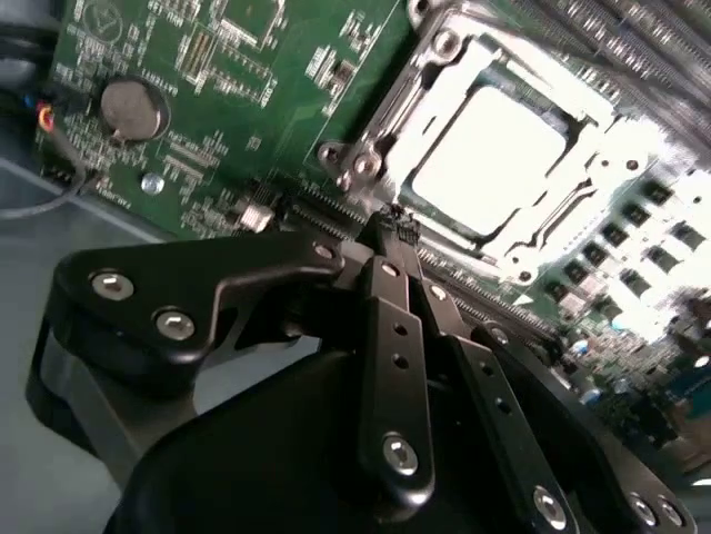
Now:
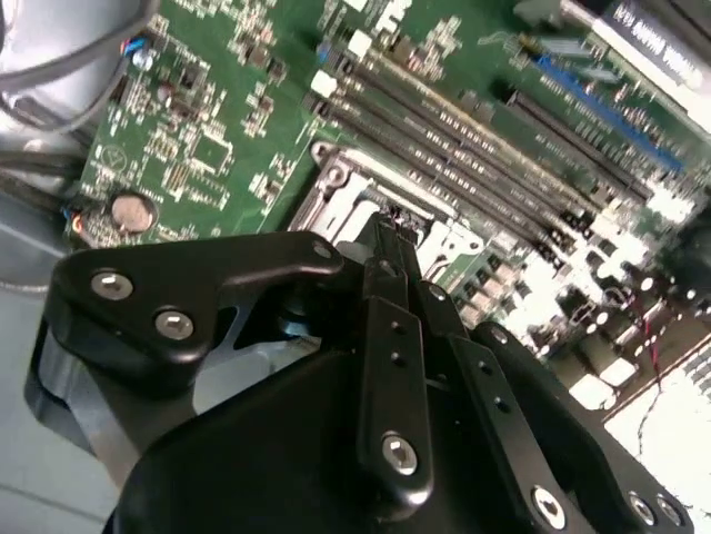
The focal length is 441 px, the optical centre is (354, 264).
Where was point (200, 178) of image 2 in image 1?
[233, 54]
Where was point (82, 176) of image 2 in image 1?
[56, 52]
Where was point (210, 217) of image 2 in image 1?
[246, 119]
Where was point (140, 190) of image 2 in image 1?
[143, 75]
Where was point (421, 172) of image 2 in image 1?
[576, 41]
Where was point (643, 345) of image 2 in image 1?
out of view
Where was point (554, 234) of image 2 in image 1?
out of view
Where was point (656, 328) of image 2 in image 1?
out of view
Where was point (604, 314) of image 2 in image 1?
out of view
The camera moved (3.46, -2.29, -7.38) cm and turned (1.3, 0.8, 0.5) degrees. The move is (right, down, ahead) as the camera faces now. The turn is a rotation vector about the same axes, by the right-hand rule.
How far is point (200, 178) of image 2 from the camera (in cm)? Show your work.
In image 1: (233, 54)
Lens distortion: small
With the camera's turn undone = (233, 54) rotated by (-1.3, -0.8, -0.5) degrees = (226, 66)
Shift in y = 66 − 178 = -112 px
Pixels from centre = 66 − 264 = -198 px
Depth = (focal length × move down − pixels from centre × move ahead) ÷ shift = (441 × (-2.29) − (-198) × (-7.38)) ÷ (-112) = (-1009.89 − 1461.24) ÷ (-112) = -2471.13 ÷ (-112) = 22.1 cm
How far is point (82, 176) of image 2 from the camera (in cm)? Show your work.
In image 1: (56, 52)
Lens distortion: small
With the camera's turn undone = (56, 52) rotated by (-1.3, -0.8, -0.5) degrees = (48, 65)
Shift in y = 65 − 176 = -111 px
Pixels from centre = 65 − 264 = -199 px
Depth = (focal length × move down − pixels from centre × move ahead) ÷ shift = (441 × (-2.29) − (-199) × (-7.38)) ÷ (-111) = (-1009.89 − 1468.62) ÷ (-111) = -2478.51 ÷ (-111) = 22.3 cm
